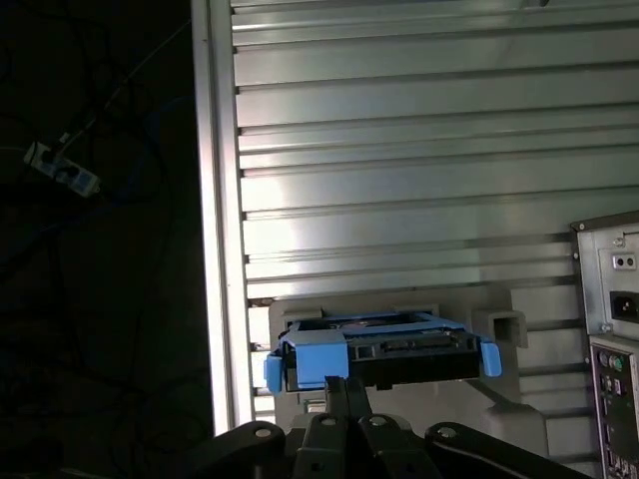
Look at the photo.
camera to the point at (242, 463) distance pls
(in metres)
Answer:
Roughly 0.096 m
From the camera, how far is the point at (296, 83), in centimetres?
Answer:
Roughly 36.7 cm
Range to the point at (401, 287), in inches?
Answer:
Roughly 14.1 in
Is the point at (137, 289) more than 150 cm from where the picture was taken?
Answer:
No
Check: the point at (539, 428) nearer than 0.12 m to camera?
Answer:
No
